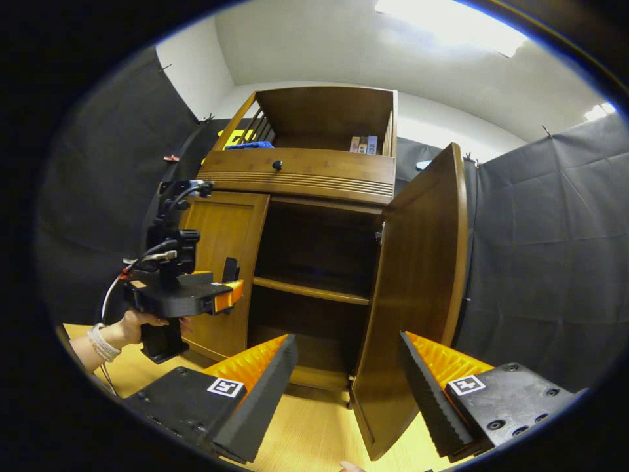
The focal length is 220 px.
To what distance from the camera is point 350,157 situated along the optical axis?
49.1 cm

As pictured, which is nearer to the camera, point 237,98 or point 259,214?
point 259,214

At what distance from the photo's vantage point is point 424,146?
3.681 feet

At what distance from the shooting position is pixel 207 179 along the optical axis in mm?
548

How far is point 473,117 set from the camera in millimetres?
1244

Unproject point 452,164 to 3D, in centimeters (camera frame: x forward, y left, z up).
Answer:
(16.3, -13.3, 8.3)

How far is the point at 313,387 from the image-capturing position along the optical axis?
40.5 centimetres

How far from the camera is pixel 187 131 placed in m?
1.091

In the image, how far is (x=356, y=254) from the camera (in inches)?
31.35

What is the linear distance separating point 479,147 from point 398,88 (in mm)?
954

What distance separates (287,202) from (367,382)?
0.487 metres

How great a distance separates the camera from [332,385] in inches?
16.50

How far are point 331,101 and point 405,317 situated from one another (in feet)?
2.971

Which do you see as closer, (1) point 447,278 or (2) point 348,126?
(1) point 447,278

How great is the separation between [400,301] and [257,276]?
37.3 cm

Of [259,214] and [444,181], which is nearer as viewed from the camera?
[444,181]

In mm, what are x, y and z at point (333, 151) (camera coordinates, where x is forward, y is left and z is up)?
(506, -42, 252)
